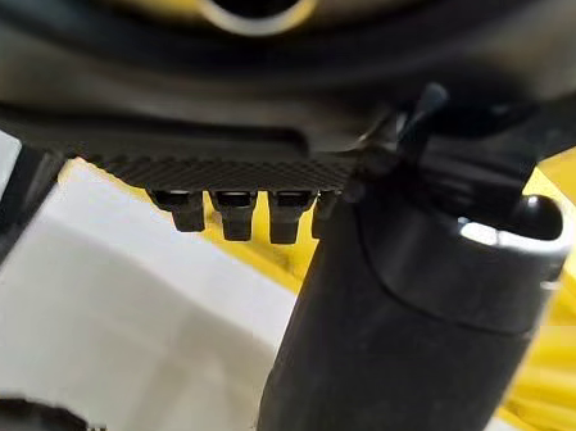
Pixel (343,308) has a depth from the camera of 7 centimeters.
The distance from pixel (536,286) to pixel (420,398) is 3 centimeters.
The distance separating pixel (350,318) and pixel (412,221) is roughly 2 centimeters.
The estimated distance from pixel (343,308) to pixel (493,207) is 3 centimeters.
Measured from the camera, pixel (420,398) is 7 centimeters away.
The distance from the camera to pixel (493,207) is 6 centimeters.
